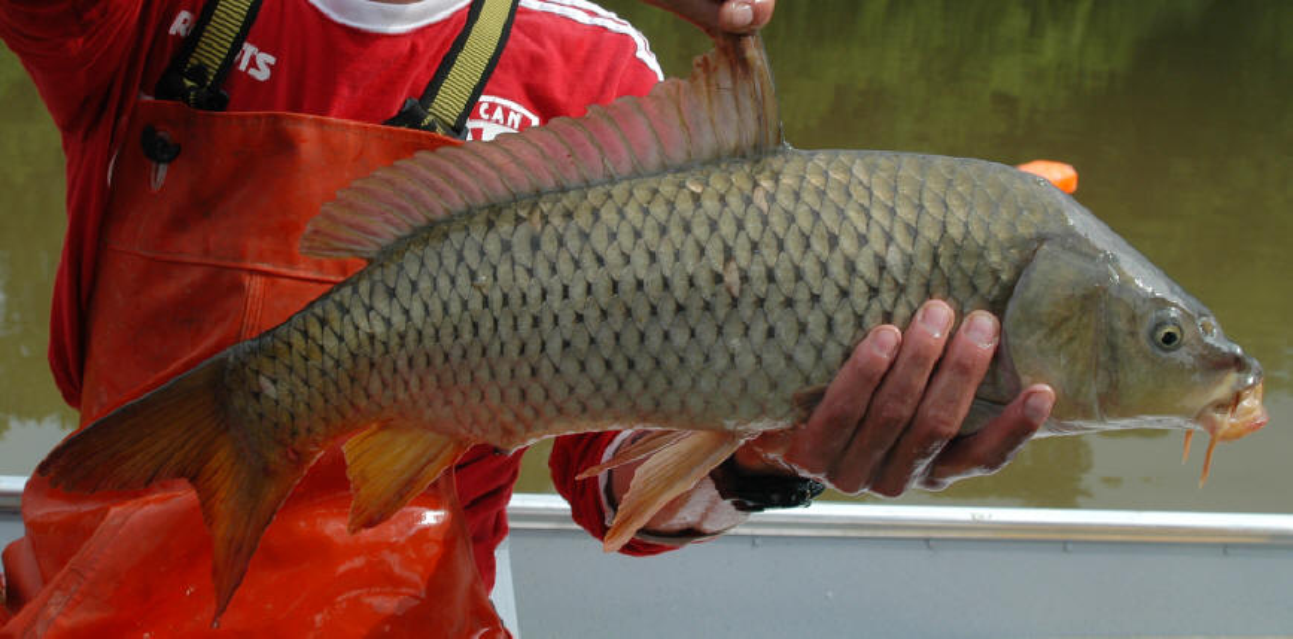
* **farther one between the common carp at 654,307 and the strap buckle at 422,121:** the strap buckle
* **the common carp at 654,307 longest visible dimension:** 54.3 cm
